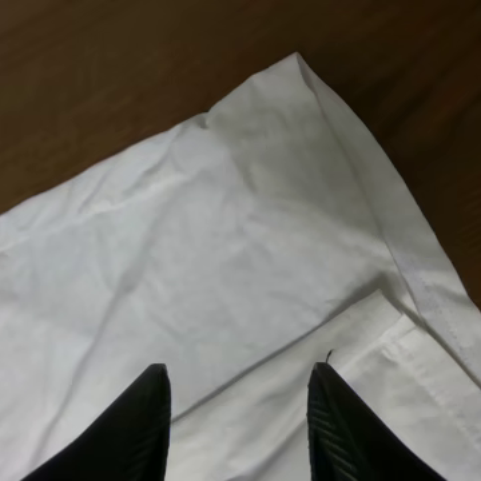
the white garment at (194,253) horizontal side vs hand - Left
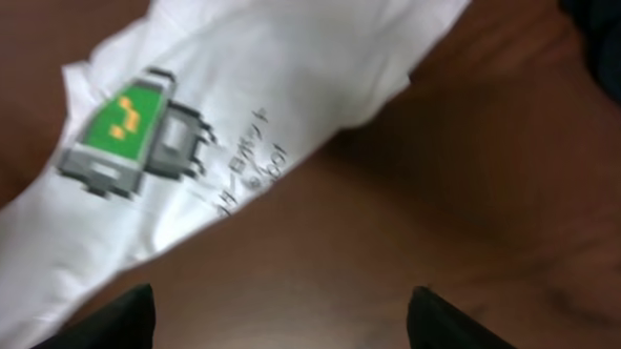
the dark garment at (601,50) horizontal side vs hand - Right
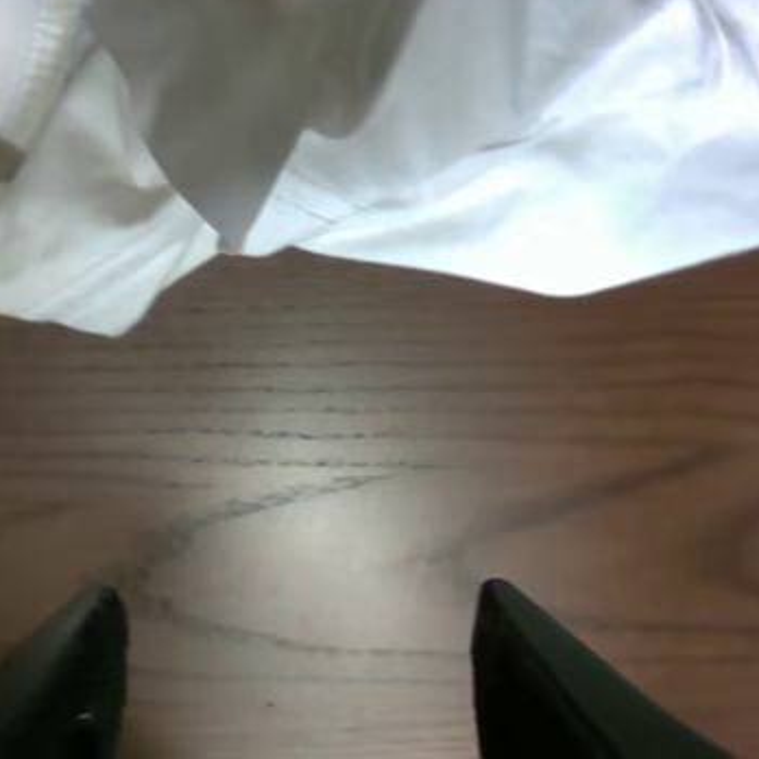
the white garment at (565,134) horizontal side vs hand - Right
